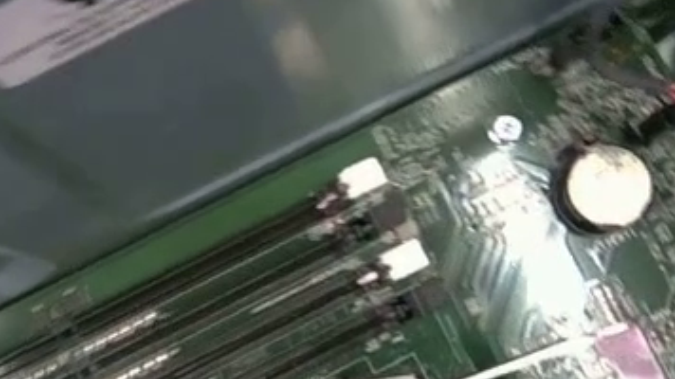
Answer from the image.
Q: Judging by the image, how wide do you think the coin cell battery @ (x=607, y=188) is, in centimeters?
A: Probably around 2.4 centimeters.
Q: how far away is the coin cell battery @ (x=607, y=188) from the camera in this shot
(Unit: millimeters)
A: 178 millimeters or so.
